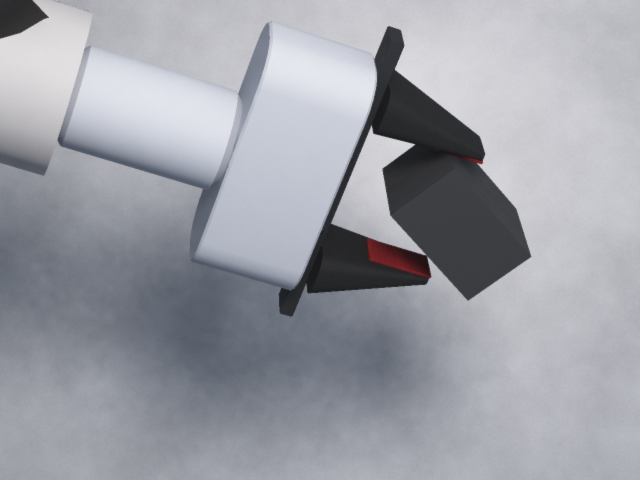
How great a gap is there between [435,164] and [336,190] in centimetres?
4.3

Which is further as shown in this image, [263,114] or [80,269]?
[80,269]

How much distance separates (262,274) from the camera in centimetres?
67.3

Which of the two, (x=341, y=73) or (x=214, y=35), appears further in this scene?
(x=214, y=35)

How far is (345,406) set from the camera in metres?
0.935

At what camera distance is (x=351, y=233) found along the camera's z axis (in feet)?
2.302

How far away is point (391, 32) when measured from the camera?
0.648 m

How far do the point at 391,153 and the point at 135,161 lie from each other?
12.43 inches

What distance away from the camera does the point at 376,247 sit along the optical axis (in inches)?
27.38

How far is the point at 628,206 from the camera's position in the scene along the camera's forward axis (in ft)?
3.093

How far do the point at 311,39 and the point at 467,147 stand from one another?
7.5 cm

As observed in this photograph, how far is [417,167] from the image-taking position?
2.220 feet

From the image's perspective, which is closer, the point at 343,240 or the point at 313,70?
the point at 313,70

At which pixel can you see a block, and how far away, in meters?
(455, 217), 0.664 meters

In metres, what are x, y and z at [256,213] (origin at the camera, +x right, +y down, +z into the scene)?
(-0.025, -0.010, 0.657)

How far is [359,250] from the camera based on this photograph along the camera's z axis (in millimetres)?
691

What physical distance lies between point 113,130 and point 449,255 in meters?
0.144

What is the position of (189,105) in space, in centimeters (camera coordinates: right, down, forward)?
(-5.0, -5.2, 64.4)
